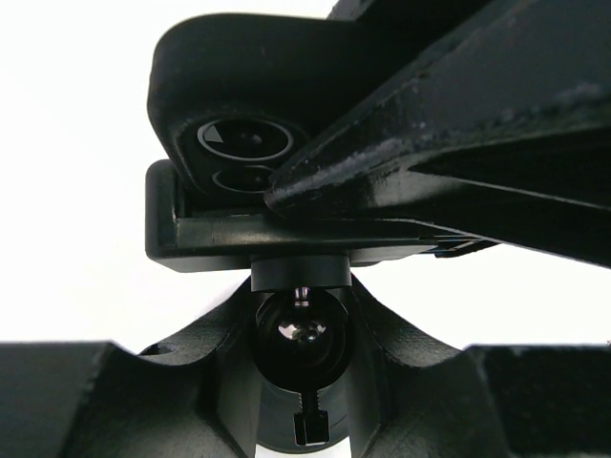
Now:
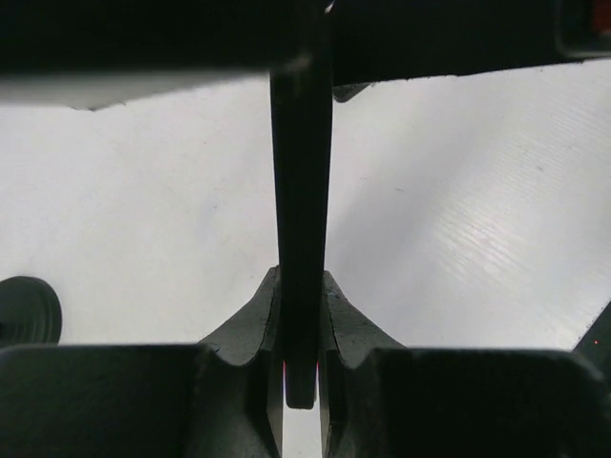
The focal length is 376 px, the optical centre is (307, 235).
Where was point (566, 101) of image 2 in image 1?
out of view
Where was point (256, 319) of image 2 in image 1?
on the gripper
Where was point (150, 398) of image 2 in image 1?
on the gripper
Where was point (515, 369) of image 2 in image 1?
on the gripper
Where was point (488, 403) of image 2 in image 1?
on the gripper
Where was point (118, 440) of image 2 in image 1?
on the gripper
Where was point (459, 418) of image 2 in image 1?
on the gripper
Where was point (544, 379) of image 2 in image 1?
on the gripper
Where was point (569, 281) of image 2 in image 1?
out of view
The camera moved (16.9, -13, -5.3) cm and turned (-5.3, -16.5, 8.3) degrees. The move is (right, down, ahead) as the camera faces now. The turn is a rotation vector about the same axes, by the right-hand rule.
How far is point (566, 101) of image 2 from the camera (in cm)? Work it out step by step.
Same point in image 1: out of view, so can't triangulate
Depth ≈ 30.1 cm
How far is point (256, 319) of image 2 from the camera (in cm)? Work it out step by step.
Same point in image 1: it moves with the camera, so can't triangulate
Depth ≈ 9.3 cm
